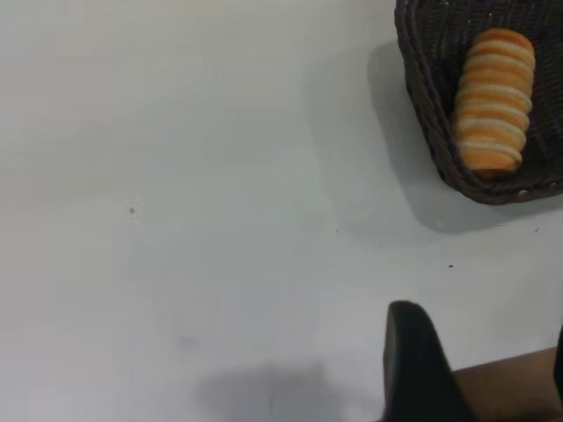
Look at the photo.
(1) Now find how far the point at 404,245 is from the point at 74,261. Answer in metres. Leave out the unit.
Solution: 0.302
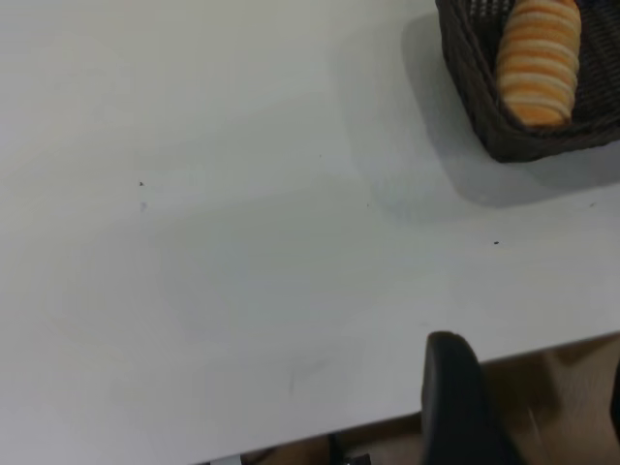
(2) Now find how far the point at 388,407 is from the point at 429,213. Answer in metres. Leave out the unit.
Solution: 0.160
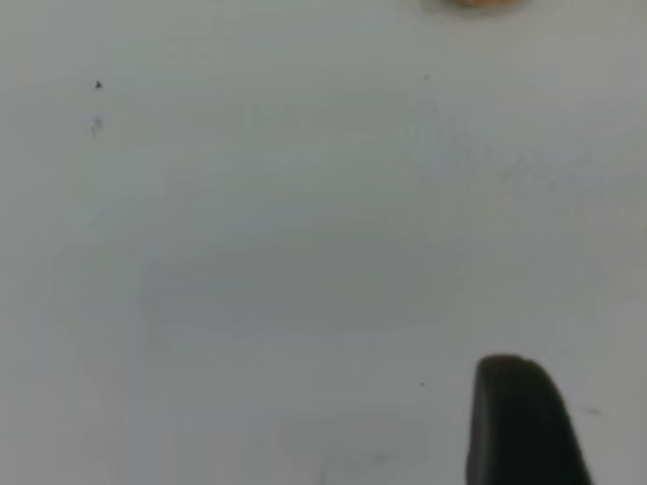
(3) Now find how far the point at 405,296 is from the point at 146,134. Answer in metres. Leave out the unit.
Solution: 0.141
